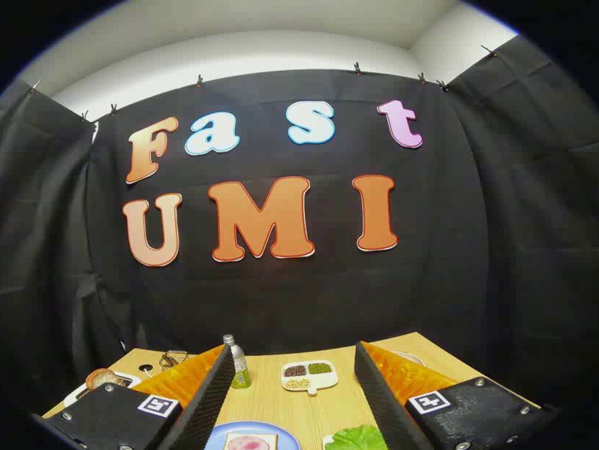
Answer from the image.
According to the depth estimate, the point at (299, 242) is 81.4 cm from the camera.
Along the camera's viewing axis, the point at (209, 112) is 85.7 cm out.
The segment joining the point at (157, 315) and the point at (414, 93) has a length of 163.7 cm.
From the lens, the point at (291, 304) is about 80.6 cm away.
